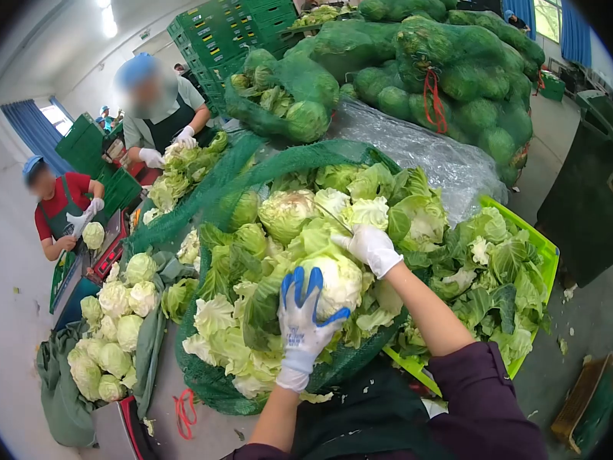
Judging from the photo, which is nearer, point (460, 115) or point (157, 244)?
point (460, 115)

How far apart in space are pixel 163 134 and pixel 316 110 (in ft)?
2.703

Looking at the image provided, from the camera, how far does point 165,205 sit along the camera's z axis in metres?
0.927

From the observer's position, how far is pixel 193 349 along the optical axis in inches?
19.49

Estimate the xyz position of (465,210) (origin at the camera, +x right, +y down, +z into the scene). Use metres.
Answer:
(0.442, -0.060, 0.544)

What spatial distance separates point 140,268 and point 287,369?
0.630m

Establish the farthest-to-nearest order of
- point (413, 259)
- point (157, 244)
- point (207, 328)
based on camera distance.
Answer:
point (157, 244)
point (207, 328)
point (413, 259)

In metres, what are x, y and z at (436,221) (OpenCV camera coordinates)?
(0.311, -0.023, 0.503)

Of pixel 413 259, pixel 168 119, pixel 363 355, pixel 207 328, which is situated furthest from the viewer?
pixel 168 119

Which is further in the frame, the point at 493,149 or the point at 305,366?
the point at 493,149

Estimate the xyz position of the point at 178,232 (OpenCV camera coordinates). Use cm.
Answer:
(-50.5, 0.6, 83.5)

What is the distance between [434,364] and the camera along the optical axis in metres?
0.284

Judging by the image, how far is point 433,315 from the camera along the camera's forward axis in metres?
0.313

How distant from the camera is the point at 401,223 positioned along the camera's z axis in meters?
0.454

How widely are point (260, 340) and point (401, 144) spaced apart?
0.734 metres

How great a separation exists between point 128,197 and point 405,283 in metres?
2.397

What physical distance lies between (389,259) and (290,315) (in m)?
0.195

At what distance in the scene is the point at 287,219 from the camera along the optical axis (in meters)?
0.523

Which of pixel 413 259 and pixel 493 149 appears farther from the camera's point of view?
pixel 493 149

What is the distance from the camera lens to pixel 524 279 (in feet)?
1.261

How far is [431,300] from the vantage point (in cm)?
32.6

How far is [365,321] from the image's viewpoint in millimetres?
441

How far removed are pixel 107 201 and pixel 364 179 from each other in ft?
8.254
